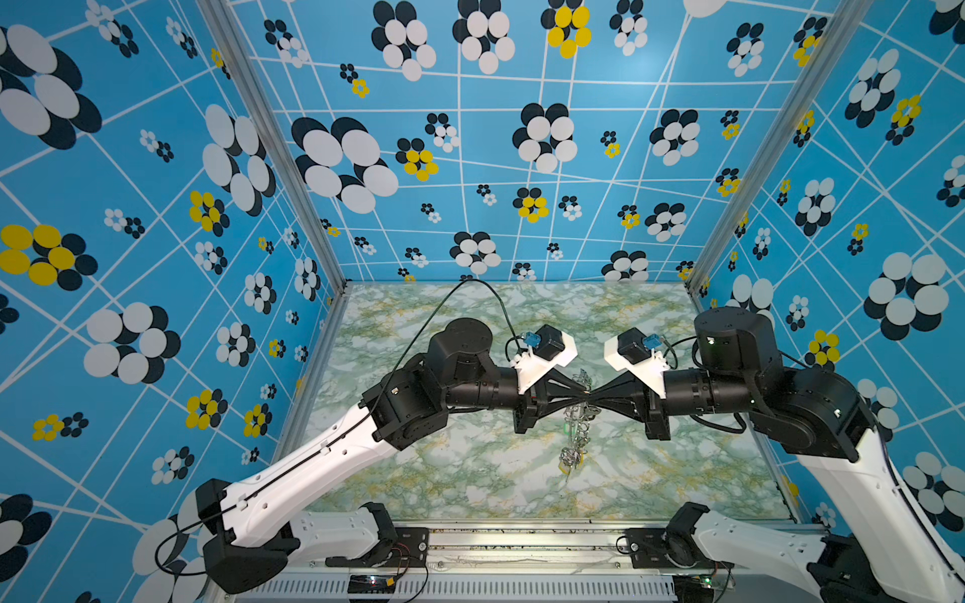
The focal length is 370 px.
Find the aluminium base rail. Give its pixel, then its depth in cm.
(466, 564), 73.4 cm
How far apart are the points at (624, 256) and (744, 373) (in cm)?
84.0
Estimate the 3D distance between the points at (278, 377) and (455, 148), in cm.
72.5
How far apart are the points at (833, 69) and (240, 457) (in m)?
1.479
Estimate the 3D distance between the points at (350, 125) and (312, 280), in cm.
46.5
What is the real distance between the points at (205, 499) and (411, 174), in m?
0.810
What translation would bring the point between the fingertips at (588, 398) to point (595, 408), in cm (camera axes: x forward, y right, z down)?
0.9, 1.3, 1.6
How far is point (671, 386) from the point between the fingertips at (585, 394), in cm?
11.4
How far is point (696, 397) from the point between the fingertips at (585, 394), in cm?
13.9
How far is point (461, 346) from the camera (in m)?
0.412
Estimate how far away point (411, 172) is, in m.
0.965
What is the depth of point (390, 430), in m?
0.413
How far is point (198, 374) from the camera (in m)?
0.683
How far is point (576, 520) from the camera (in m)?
0.794
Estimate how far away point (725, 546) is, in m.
0.584
